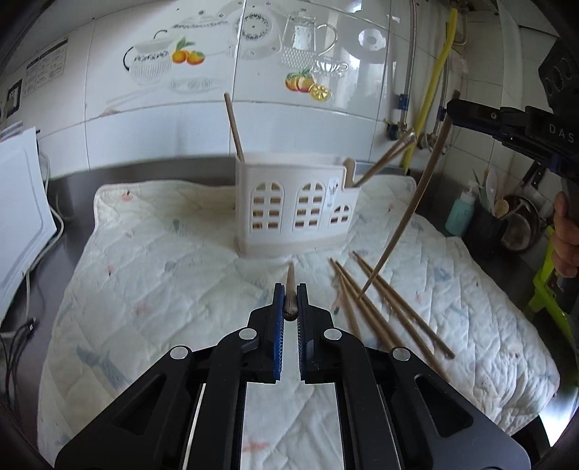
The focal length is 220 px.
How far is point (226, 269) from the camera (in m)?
0.300
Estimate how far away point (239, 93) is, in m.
0.353
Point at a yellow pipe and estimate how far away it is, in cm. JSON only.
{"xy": [421, 116], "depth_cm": 45.0}
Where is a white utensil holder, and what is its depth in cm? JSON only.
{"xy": [294, 204], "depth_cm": 30.6}
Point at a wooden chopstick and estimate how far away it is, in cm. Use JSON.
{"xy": [362, 263], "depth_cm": 34.2}
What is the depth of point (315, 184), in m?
0.298
